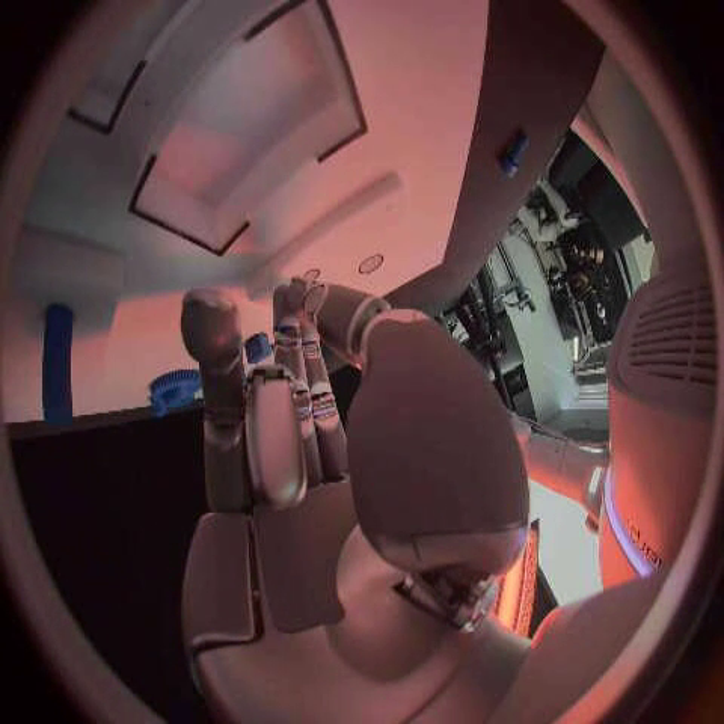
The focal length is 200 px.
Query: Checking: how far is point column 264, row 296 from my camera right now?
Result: Estimated at 13.6 centimetres.
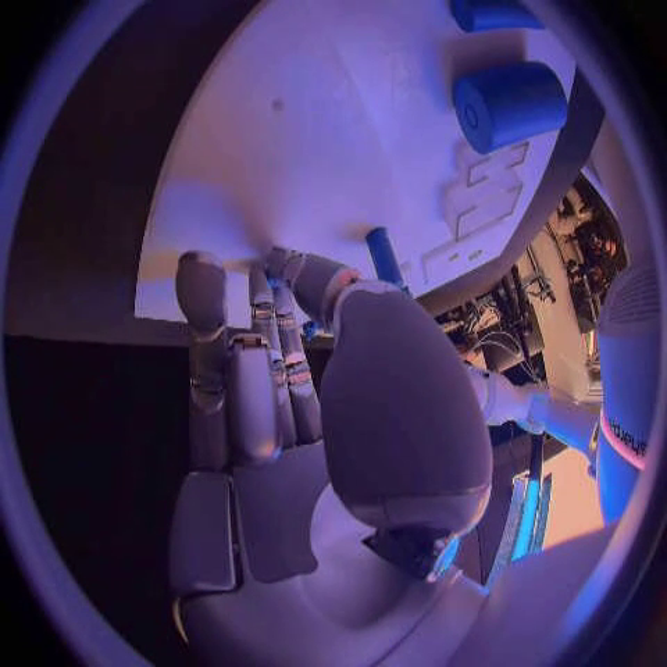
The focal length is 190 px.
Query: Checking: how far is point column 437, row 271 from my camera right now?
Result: Estimated at 24.5 centimetres.
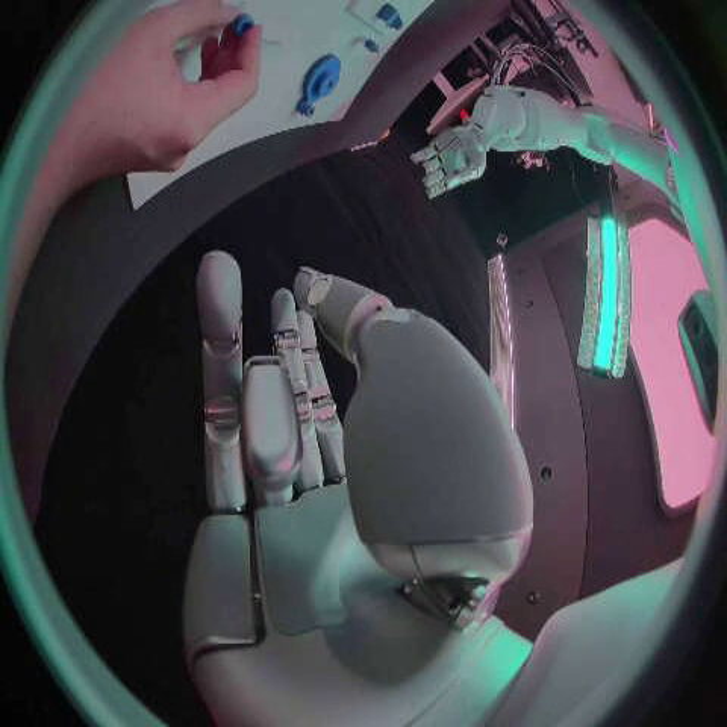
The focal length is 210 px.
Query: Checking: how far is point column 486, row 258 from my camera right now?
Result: Estimated at 236.2 centimetres.
